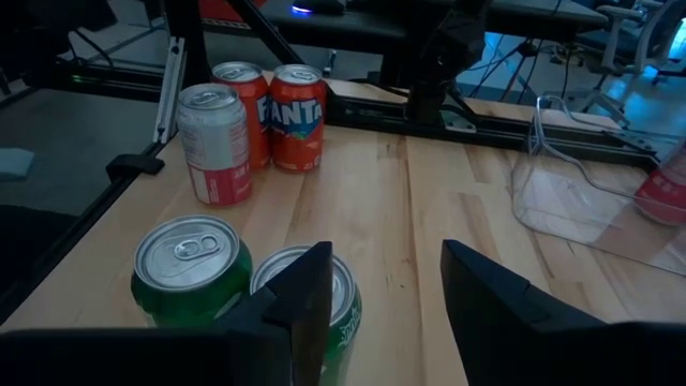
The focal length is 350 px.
How far left/right must the TCP travel to sit in line with the red soda can at pixel <239, 74>, in centimetres? Use a full sentence.
Answer: For the fingers to line up with the red soda can at pixel <239, 74>, the hand should shift 12.9 centimetres to the left.
Left or right of the gripper: the green can at pixel <346, 299>? Use a full sentence.
Answer: The green can at pixel <346, 299> is positioned to the gripper's left.
How far ahead of your fingertips is the red soda can at pixel <239, 74>, counting only the way the gripper faces, in centimetres? Use a full sentence.
Answer: Measured along the approach axis, the fingertips are short of the red soda can at pixel <239, 74> by 30.9 centimetres.
if the hand moves 3 centimetres straight ahead, does it still fall short of the green can at pixel <346, 299>
Return a boolean.
Answer: true
